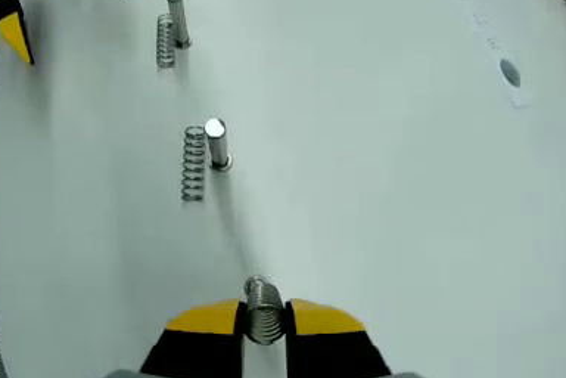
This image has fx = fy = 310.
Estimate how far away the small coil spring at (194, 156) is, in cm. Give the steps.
Physical span ≈ 5.5 cm
Edges: (192, 200), (196, 126)
Apparent span = √((196 - 192)² + (200 - 126)²) = 74 px
Distance from the camera = focal length × physical span / apparent span = 310 × 5.5 / 74 = 23.0 cm
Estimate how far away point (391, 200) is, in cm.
22.3
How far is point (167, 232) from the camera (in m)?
0.201
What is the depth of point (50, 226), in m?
0.191
